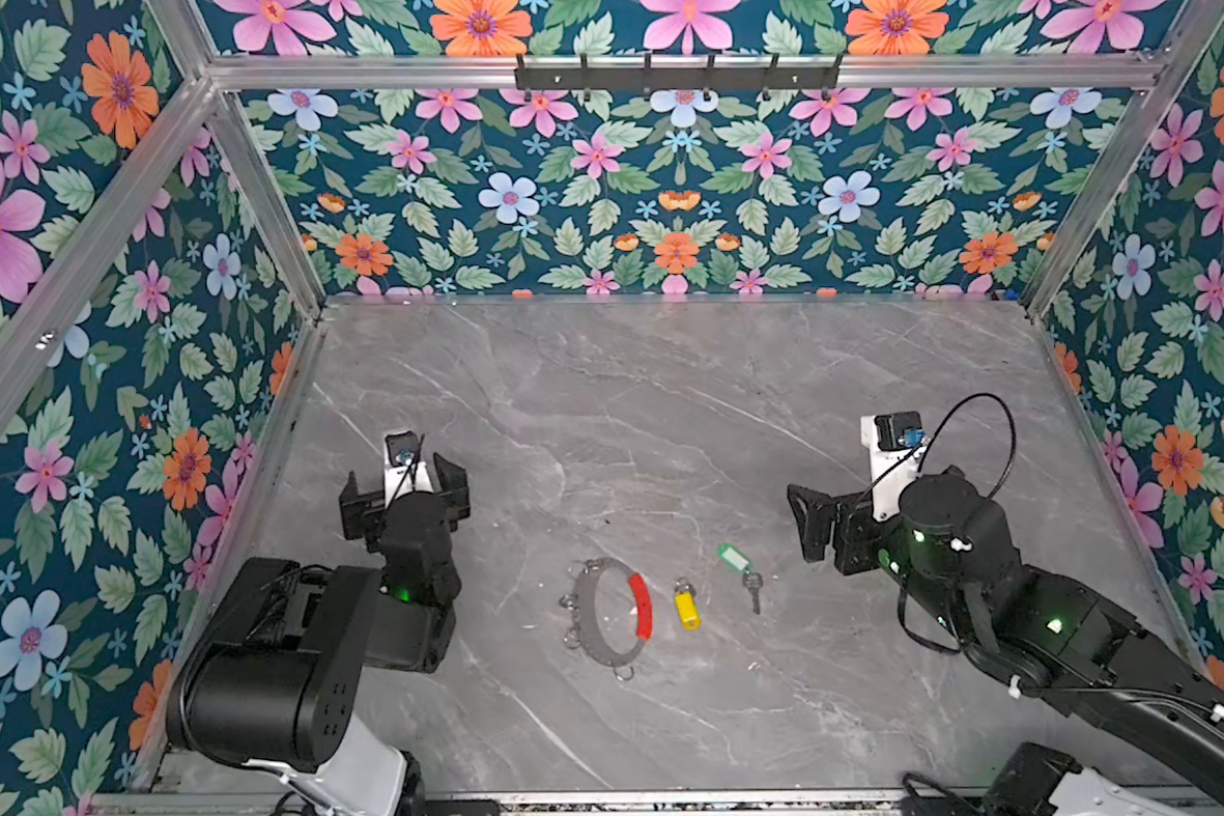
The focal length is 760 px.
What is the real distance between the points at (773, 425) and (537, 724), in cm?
49.8
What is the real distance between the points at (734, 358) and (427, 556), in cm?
59.0
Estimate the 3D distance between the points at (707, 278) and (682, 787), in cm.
74.1
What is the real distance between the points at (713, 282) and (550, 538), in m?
0.51
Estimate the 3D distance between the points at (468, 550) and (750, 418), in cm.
42.7
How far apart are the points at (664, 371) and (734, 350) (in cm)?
11.7
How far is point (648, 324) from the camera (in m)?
1.21
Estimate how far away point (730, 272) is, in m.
1.24
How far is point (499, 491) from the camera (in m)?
1.02
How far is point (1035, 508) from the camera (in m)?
0.99
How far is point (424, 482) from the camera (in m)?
0.82
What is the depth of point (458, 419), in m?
1.09
